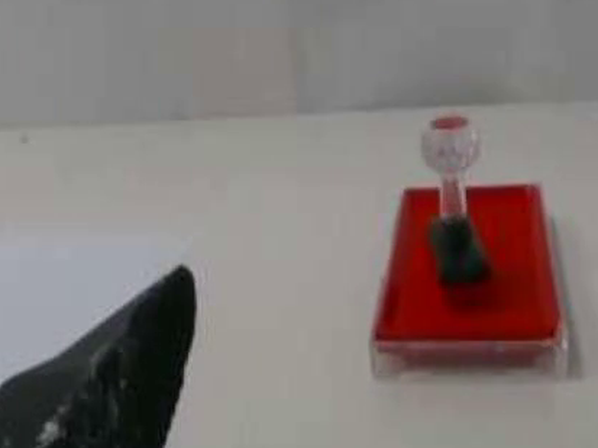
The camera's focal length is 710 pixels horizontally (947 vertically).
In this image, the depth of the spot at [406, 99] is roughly 61 cm.
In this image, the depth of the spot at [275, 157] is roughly 57 cm.
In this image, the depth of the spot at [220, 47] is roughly 63 cm.
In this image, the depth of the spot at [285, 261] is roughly 44 cm.
